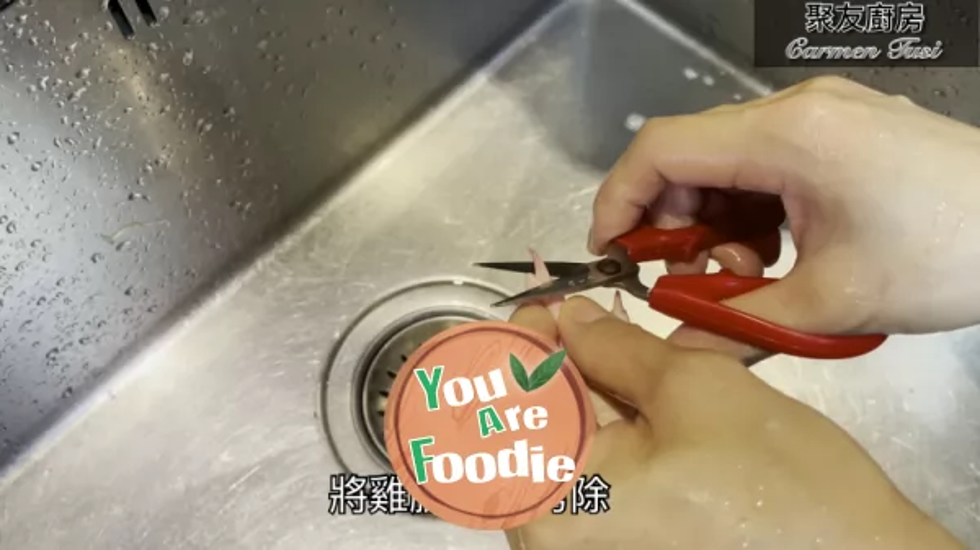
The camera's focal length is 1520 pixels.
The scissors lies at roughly 52.2 centimeters from the camera.
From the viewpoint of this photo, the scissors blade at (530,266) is 59.7 centimeters away.
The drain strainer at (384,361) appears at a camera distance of 64.4 centimeters.
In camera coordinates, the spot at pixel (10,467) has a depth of 62.7 centimeters.
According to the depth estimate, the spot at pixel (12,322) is 58.3 centimeters from the camera.
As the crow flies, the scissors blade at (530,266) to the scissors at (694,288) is 9.3 centimeters.
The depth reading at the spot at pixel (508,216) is 66.7 centimeters.
